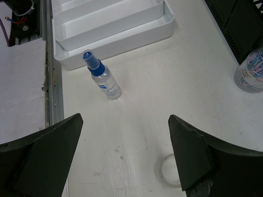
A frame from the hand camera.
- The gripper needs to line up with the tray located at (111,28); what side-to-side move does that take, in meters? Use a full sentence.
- The sideways correction needed to align the end effector with the tray located at (111,28) is 0.042 m to the left.
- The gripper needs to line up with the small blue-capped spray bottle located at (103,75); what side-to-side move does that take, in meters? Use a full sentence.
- The sideways correction needed to align the end effector with the small blue-capped spray bottle located at (103,75) is 0.039 m to the left.
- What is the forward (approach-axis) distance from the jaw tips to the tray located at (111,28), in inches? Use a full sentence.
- The along-axis distance from the fingertips to the tray located at (111,28) works out to 11.1 in.
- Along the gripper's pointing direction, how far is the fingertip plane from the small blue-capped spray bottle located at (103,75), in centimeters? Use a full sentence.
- For the fingertips to be even with the small blue-capped spray bottle located at (103,75), the arm must advance 10.8 cm.
